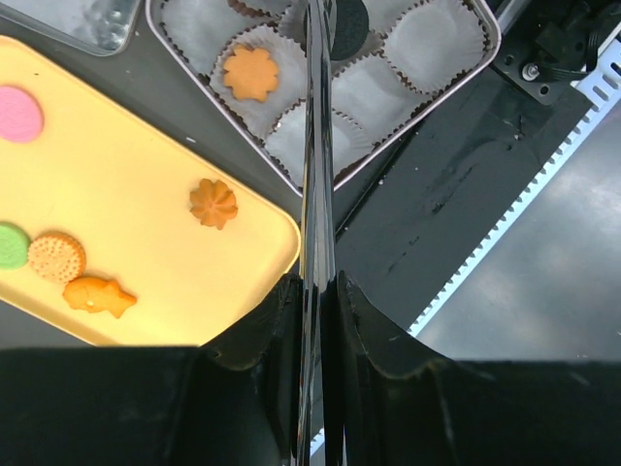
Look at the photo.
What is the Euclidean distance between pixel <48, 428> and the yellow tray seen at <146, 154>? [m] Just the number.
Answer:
0.332
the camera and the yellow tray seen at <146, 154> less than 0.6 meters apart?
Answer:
Yes
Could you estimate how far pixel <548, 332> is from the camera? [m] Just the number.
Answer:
0.394
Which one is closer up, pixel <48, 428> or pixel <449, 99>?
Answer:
pixel <48, 428>
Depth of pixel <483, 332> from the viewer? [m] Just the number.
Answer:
0.393
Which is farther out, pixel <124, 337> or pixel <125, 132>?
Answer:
pixel <124, 337>
